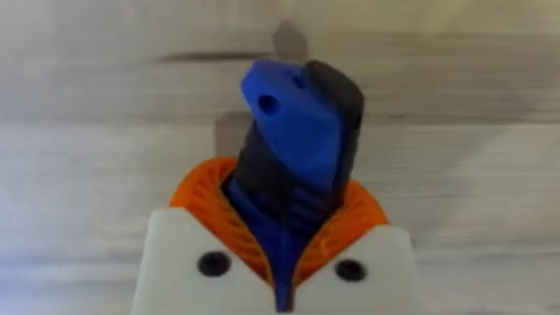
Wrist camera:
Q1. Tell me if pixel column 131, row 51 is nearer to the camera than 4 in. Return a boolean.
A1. false

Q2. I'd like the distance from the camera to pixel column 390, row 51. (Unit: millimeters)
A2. 197 mm

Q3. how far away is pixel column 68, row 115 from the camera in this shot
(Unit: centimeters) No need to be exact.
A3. 21 cm

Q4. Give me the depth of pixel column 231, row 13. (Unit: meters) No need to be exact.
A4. 0.19 m

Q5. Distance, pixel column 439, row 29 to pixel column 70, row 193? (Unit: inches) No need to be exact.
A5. 8 in

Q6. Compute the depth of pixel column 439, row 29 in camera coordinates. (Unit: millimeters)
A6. 193 mm

